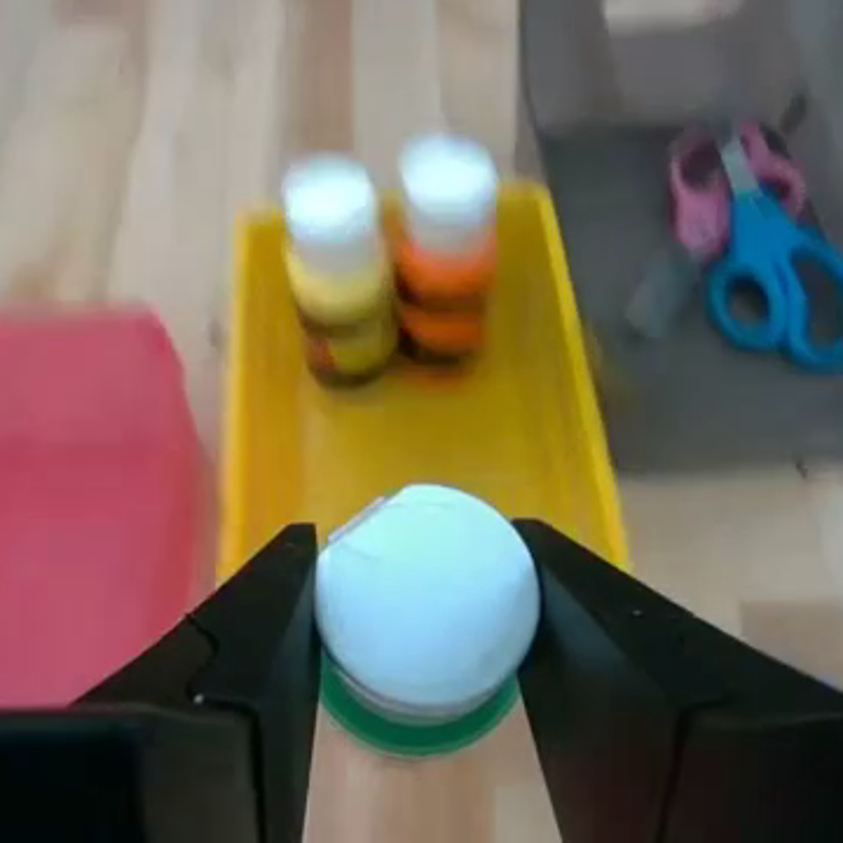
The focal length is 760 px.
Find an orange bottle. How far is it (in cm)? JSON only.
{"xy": [448, 174], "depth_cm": 21.8}
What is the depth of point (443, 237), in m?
0.22
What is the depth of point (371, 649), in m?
0.09
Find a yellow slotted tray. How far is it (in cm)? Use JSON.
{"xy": [490, 429], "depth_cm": 29.1}
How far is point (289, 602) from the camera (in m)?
0.08
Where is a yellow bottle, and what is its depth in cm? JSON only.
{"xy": [338, 256], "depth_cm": 22.2}
